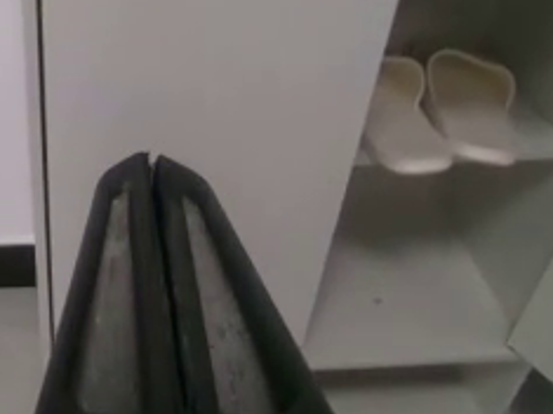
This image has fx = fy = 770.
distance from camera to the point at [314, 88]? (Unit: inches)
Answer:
About 24.0 inches.
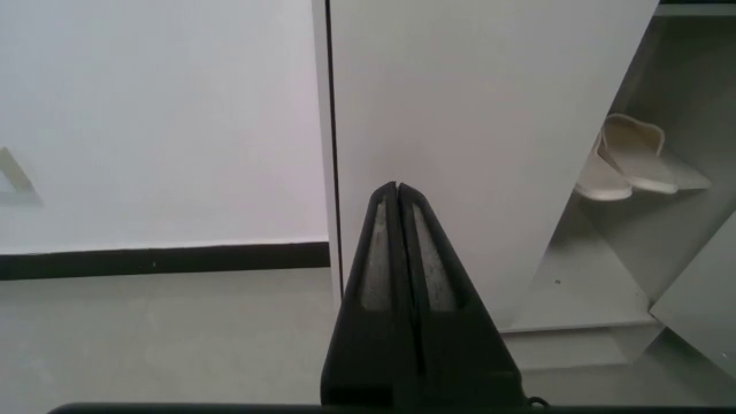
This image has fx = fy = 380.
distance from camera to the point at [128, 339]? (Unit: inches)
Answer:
About 28.4 inches.
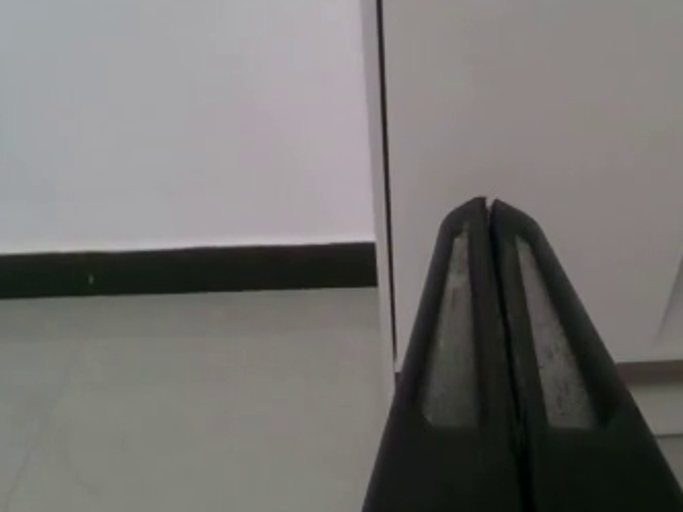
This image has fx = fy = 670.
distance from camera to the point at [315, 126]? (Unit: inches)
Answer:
About 31.8 inches.
